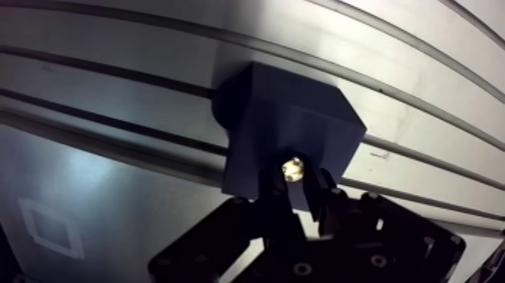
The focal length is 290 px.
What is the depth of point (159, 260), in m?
0.092
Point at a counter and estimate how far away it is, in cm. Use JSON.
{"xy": [421, 98], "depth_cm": 22.4}
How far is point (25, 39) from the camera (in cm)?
20.5
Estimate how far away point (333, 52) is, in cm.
21.1
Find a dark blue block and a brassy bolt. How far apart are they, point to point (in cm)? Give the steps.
Dark blue block: pixel (278, 120), depth ≈ 16.5 cm
Brassy bolt: pixel (293, 168), depth ≈ 17.4 cm
Offset across the image ≈ 3.0 cm
Depth offset = 17.4 - 16.5 = 0.9 cm
Straight-line distance = sqrt(offset across the image^2 + depth offset^2) = sqrt(3.0^2 + 0.9^2) = 3.1 cm
